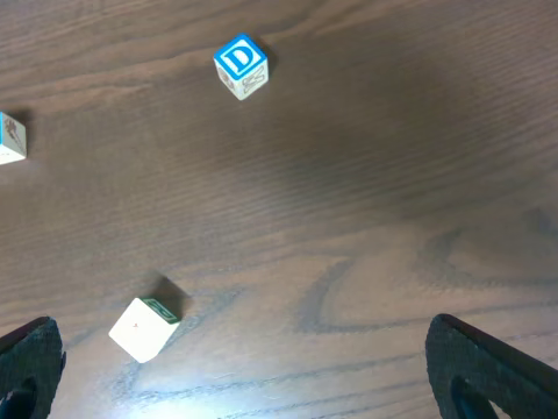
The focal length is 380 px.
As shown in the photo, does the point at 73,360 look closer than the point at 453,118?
Yes

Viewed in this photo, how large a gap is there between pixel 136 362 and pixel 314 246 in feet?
0.50

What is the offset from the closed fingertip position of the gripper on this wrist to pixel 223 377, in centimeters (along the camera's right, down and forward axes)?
(-2.8, 8.2, 16.3)

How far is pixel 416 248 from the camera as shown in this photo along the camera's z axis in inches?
10.82

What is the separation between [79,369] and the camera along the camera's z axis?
0.849ft

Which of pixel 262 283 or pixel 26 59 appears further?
pixel 26 59

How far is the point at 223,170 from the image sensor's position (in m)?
0.29

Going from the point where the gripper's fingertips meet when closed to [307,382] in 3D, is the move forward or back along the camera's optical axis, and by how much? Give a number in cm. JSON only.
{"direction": "forward", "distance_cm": 16.3}

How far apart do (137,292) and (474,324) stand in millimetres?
234

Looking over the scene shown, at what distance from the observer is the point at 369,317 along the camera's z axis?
10.47 inches

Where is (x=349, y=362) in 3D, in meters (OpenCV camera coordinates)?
(0.046, 0.103, 0.260)

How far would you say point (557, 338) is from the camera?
0.26 metres

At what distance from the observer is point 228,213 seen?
0.28 m

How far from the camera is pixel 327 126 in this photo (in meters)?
0.29

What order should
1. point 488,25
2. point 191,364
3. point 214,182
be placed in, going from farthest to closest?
point 488,25
point 214,182
point 191,364

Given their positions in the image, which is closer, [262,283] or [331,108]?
[262,283]

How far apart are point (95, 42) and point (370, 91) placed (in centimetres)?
23.7

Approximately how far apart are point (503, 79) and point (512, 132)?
42mm

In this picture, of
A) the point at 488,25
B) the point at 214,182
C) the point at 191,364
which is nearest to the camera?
the point at 191,364

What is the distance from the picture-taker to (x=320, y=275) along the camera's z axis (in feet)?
0.89

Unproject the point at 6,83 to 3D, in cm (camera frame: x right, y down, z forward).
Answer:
(-24.1, -11.2, 30.7)

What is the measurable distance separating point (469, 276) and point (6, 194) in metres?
0.36

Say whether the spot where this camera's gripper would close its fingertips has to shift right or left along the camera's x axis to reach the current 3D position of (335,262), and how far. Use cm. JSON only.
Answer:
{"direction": "right", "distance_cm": 5.0}

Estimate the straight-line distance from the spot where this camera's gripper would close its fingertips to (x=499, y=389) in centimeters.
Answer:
5.5

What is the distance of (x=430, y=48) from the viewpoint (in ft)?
1.00

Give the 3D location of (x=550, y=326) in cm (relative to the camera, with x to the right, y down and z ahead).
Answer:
(17.5, 7.6, 26.4)

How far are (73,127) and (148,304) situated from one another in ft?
0.54
